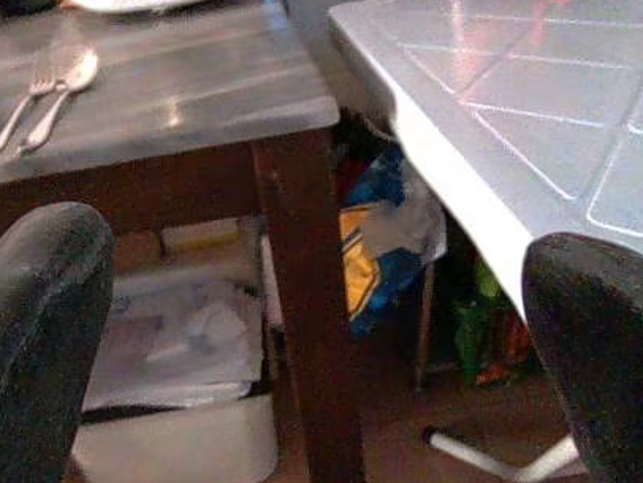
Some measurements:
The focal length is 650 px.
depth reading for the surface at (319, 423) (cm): 66.1
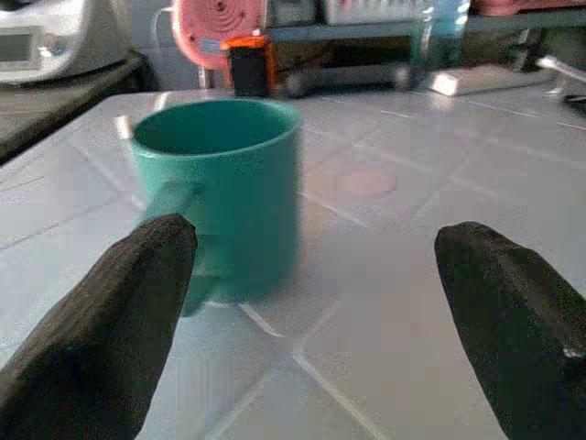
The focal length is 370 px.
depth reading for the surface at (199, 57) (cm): 55.1
